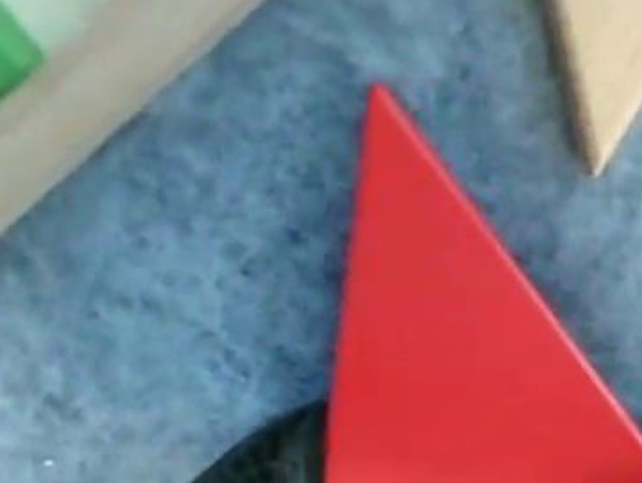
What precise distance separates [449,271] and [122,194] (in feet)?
0.150

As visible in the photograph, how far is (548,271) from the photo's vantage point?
109 mm

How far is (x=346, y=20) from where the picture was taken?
4.18 inches

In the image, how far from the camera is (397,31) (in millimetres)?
106

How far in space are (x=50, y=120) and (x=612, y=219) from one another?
0.238 ft

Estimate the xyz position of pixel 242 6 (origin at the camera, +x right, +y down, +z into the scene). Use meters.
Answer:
(-0.009, -0.028, 0.099)

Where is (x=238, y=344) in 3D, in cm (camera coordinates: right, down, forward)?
(-1.2, 1.5, 11.6)

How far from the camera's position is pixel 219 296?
0.378 feet

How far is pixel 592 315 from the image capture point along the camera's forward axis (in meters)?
0.110

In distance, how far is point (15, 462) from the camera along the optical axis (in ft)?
0.398

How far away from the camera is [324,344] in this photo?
11.5 centimetres

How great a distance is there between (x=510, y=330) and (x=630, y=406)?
2.7 cm

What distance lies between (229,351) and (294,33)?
44 millimetres

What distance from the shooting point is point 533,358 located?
0.100m

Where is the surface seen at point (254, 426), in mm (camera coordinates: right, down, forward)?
(-9, 27, 117)

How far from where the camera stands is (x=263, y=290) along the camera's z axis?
0.114m

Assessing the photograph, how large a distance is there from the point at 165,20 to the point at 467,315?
51mm

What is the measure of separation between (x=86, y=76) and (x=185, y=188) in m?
0.019
